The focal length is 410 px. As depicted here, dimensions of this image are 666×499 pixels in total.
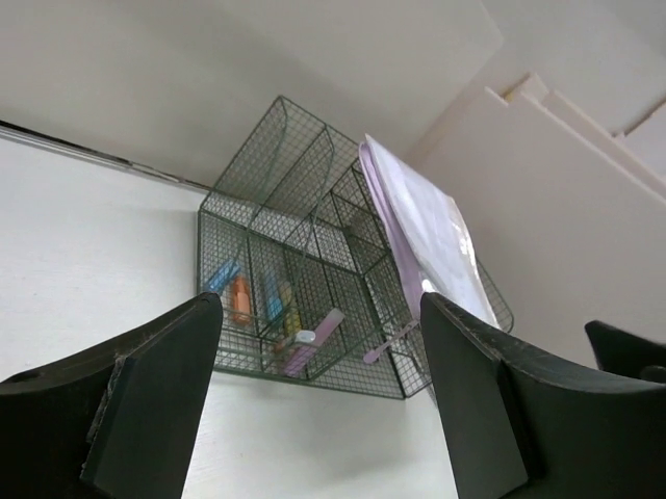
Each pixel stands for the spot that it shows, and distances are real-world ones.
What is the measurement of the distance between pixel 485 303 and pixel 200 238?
17.50 inches

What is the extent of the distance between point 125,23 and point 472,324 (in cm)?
61.5

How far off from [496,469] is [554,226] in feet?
2.554

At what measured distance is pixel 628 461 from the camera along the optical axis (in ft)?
0.160

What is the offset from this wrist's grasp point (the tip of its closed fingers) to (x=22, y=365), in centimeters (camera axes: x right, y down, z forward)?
(-28.6, 8.6, 22.5)

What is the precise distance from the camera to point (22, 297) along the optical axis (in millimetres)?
413

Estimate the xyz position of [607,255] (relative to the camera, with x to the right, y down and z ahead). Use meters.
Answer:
(0.464, 0.000, 0.690)

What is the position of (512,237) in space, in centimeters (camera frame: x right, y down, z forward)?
(35.1, -3.6, 80.5)

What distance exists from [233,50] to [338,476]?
2.056ft

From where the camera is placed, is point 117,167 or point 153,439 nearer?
point 153,439

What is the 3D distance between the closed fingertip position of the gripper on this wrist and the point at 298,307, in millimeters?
550

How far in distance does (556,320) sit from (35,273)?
790 millimetres

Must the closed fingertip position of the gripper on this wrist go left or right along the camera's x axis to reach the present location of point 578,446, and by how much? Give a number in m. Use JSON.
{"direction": "right", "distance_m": 0.040}

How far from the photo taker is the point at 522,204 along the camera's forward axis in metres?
0.799

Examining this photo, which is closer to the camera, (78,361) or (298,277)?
(78,361)

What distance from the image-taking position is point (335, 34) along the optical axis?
66.1 centimetres

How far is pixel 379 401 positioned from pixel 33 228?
546 millimetres

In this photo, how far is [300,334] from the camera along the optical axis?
51.2cm

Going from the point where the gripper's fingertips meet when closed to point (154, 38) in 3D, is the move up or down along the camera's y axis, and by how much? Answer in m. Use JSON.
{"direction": "up", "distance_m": 0.315}

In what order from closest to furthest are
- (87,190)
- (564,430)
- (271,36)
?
(564,430), (87,190), (271,36)

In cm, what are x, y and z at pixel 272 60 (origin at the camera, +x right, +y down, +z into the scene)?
(-10.3, -31.4, 65.3)

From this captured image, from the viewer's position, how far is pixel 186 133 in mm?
690

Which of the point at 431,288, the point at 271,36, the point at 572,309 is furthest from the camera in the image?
the point at 572,309

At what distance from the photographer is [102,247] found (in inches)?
20.33

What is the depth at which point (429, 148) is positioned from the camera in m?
0.955

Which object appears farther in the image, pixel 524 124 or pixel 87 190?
pixel 524 124

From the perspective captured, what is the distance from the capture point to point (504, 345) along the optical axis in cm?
9.1
